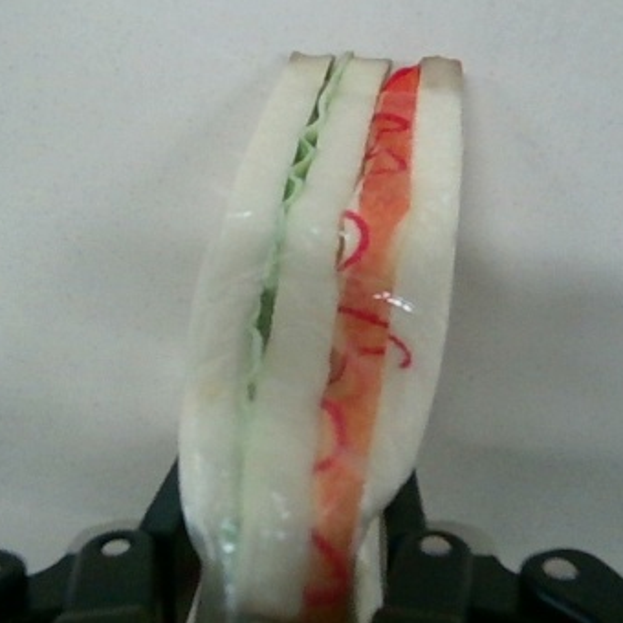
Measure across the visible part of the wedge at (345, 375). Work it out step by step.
Physical size: about 4.6 cm
Edge pixels: (189, 358), (437, 386)
Apparent size = sqrt((437 - 189)^2 + (386 - 358)^2) = 250 px
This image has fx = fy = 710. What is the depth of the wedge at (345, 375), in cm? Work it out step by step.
Depth = focal length * physical size / apparent size = 710 * 4.6 / 250 = 13.1 cm
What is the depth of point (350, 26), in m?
0.192
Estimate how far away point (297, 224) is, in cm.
13.5
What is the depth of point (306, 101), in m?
0.164
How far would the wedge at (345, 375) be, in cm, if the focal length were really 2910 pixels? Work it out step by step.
Depth = focal length * physical size / apparent size = 2910 * 4.6 / 250 = 53.5 cm
